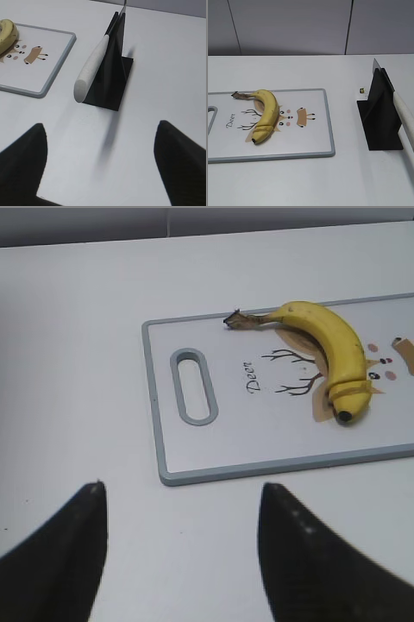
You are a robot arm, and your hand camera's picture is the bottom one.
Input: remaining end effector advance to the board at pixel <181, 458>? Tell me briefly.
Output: Looks like 9.8 inches.
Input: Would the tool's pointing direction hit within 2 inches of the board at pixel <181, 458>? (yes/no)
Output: No.
